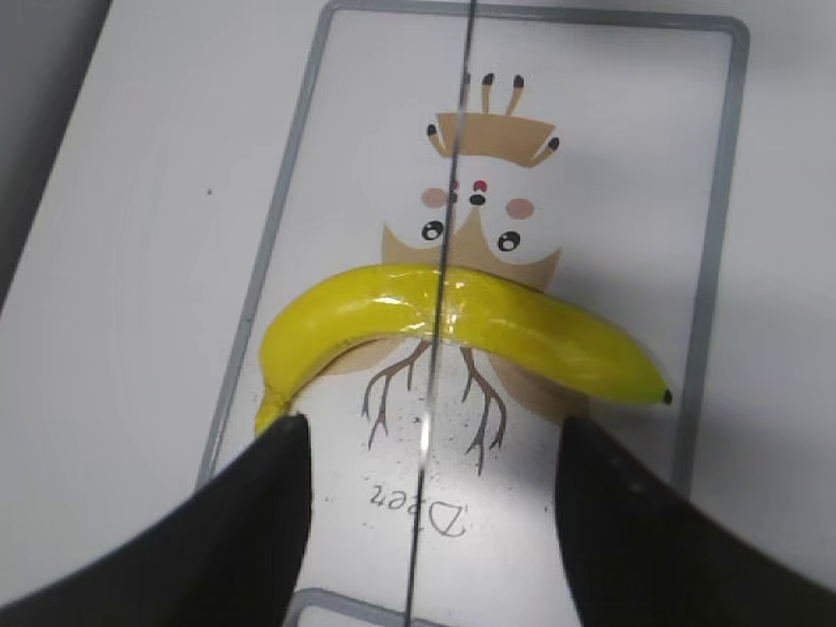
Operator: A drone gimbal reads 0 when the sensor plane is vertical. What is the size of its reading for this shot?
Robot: 75°
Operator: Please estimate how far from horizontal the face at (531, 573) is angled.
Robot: 1°
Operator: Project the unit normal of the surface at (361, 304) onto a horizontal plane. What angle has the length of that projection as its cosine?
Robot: 82°
